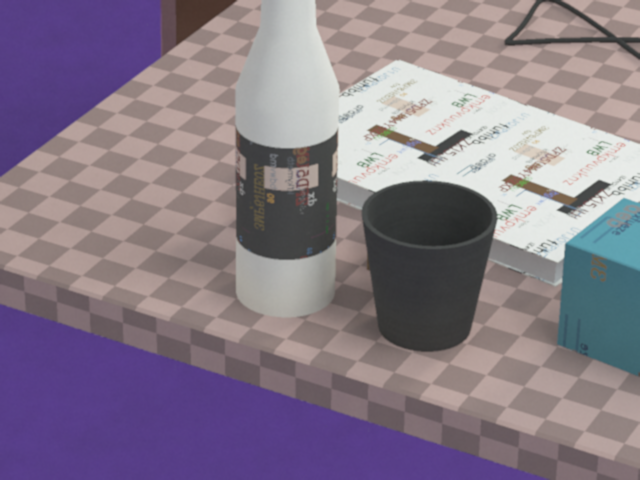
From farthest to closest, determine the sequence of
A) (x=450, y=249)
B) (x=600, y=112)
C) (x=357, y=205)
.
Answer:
1. (x=600, y=112)
2. (x=357, y=205)
3. (x=450, y=249)

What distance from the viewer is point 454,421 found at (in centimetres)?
138.5

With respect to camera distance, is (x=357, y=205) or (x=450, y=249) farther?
(x=357, y=205)

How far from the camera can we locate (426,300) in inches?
55.24

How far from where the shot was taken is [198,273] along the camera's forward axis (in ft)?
4.919

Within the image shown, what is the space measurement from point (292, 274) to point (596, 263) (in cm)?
18.1

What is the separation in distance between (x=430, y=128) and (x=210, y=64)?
0.647 ft

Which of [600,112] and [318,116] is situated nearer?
[318,116]

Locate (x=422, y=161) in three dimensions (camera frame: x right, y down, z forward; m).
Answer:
(0.067, -0.051, 1.588)

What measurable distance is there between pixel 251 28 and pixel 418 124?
21.4cm

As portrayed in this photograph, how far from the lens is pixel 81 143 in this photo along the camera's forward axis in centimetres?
163.9

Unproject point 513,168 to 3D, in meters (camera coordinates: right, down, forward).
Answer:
(0.125, -0.046, 1.582)

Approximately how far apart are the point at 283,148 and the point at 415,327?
12.9 centimetres

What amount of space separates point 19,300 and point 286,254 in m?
0.184

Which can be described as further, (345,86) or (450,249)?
(345,86)

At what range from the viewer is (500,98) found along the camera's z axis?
65.58 inches

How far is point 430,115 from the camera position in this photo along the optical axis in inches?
64.68

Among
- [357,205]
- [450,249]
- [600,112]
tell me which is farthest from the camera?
[600,112]

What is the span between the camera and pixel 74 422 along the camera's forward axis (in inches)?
115.67

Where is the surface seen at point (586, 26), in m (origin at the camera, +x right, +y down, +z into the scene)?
(0.197, -0.158, 1.805)

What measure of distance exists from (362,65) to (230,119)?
4.90 inches

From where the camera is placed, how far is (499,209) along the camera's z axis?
5.040ft

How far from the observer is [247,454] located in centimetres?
288.8
